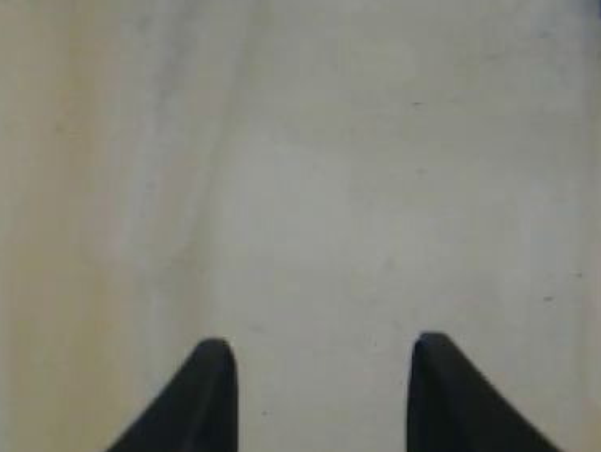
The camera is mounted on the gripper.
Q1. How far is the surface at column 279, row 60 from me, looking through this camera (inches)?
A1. 7.6 inches

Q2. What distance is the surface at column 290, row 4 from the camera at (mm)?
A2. 187 millimeters

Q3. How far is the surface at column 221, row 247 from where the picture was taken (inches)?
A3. 8.3 inches

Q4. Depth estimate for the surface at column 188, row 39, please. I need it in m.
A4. 0.193 meters

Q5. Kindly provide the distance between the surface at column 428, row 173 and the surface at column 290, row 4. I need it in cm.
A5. 5.3 centimeters

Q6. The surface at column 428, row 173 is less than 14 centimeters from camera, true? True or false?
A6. False

